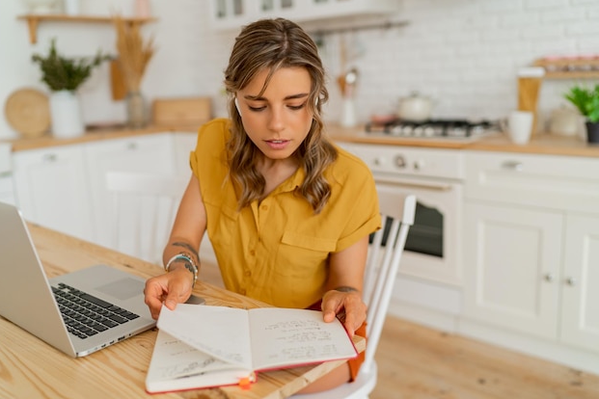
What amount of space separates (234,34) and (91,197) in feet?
5.03

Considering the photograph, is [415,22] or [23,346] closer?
[23,346]

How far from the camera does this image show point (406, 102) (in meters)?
3.05

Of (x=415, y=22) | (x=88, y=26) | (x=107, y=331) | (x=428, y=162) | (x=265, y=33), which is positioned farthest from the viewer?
(x=88, y=26)

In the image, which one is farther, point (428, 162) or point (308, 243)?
point (428, 162)

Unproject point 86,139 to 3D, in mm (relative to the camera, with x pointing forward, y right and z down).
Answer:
(3403, -1306, -369)

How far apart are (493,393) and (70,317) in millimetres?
1770

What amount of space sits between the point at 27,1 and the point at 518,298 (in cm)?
338

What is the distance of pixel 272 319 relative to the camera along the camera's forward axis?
0.97 m

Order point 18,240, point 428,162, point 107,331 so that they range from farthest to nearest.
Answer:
point 428,162, point 107,331, point 18,240

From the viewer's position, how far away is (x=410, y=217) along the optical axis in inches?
58.3

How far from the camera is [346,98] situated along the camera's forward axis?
3427mm

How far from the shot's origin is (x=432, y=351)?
103 inches

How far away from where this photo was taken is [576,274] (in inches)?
89.9

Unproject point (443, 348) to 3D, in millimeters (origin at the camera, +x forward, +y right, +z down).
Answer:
(2632, 680, 705)

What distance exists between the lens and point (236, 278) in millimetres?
1454

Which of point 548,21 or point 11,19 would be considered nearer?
point 548,21

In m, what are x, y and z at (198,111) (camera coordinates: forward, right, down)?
(4.10, -0.75, -0.65)

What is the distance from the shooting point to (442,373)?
2.40m

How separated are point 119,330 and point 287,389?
369 mm

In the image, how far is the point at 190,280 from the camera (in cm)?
115

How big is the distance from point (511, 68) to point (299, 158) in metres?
1.91

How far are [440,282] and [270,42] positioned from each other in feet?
6.13
